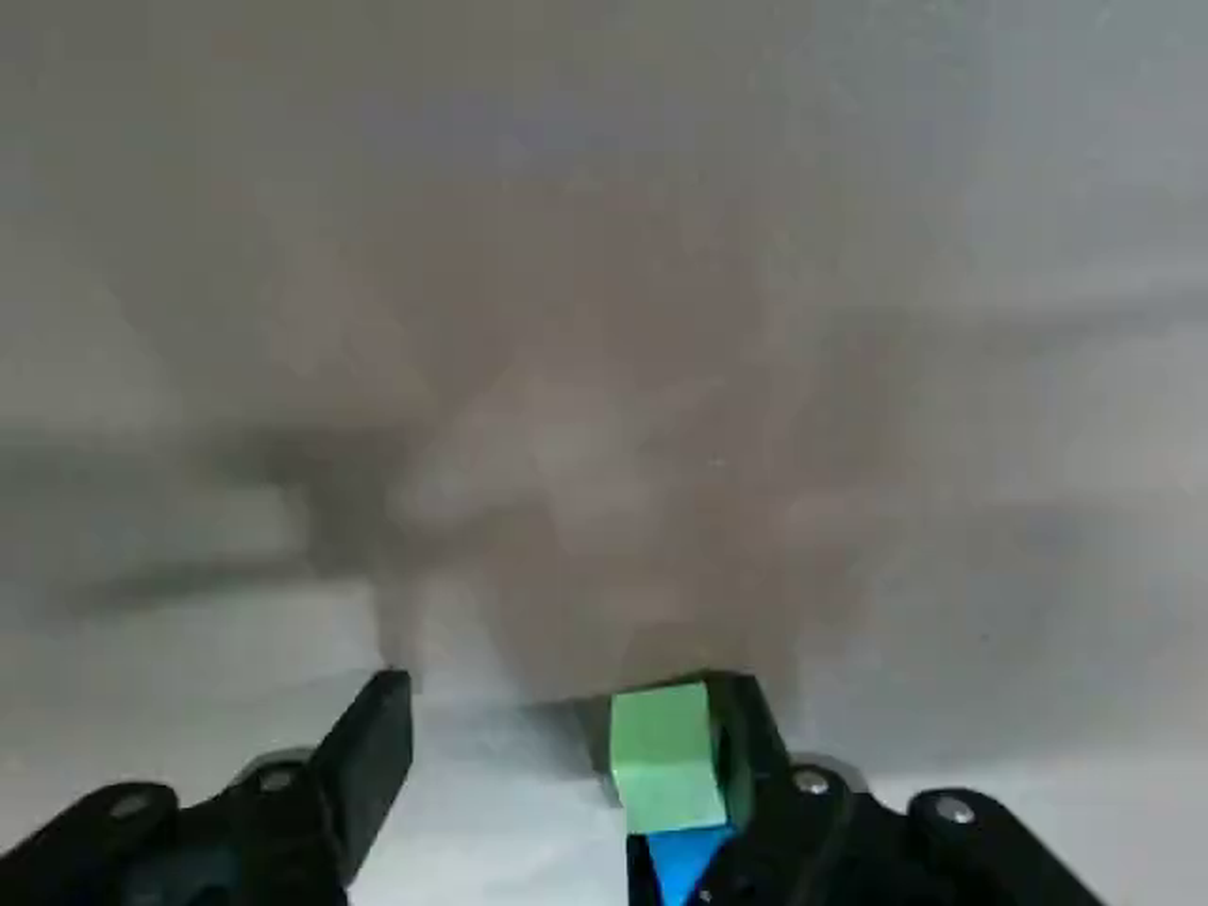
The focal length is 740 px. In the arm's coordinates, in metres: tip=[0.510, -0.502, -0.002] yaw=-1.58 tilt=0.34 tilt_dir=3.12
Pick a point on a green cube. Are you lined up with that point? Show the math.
Green cube: pixel (665, 757)
Spot straight below the gripper: (568, 700)
Error right in the picture ≈ 0.019 m
Error up in the picture ≈ 0.008 m, ignoring height (the point only appears below the landing spot because of the viewpoint)
Picture right, in the arm's axes = (cos(yaw), sin(yaw)) = (cos(-1.58), sin(-1.58)) = (-0.009, -1.000)
Picture up, in the arm's axes = (-sin(yaw), cos(yaw)) = (1.000, -0.009)
Move = error right * picture right + error up * picture up = 0.019 * (-0.009, -1.000) + 0.008 * (1.000, -0.009) = (0.008, -0.019) m
New position = tip + move = (0.510, -0.502) + (0.008, -0.019) = (0.518, -0.521) m
Distance to move = sqrt(0.008^2 + (-0.019)^2) = 0.021 m
Lined up (within 0.02 m)? 0.021 >= 0.02, so no
